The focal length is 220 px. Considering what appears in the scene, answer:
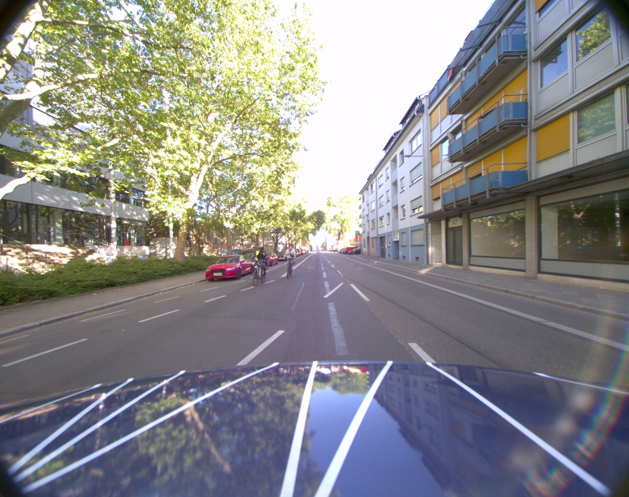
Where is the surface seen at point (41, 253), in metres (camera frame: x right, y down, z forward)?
(-16.59, 0.14, 13.36)

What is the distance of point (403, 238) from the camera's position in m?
22.9

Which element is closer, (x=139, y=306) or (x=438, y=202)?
(x=139, y=306)

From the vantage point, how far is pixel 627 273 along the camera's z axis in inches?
248

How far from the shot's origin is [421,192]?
1842cm

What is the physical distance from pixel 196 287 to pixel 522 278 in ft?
49.1

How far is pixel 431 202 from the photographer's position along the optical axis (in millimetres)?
16903

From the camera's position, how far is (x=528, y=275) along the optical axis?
9.17 meters

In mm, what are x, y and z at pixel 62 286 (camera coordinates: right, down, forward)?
(-9239, 1293, 8040)

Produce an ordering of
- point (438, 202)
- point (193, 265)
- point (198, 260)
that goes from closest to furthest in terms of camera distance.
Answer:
point (193, 265) → point (438, 202) → point (198, 260)

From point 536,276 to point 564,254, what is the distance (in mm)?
6741

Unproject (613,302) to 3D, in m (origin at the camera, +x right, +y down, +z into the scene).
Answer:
(7.93, 1.38, 5.88)

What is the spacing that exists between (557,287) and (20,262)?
2434 centimetres

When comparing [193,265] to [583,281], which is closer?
[583,281]

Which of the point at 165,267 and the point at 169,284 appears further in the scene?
the point at 165,267

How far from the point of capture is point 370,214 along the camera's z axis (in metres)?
37.2

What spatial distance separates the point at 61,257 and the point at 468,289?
22.7 meters

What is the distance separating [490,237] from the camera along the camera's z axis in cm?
1279

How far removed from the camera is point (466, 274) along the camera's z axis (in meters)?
12.2

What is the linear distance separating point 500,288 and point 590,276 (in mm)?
2347

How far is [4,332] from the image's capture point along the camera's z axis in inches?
198

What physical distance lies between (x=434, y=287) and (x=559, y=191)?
5370 millimetres

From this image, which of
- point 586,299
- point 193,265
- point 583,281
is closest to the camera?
point 586,299
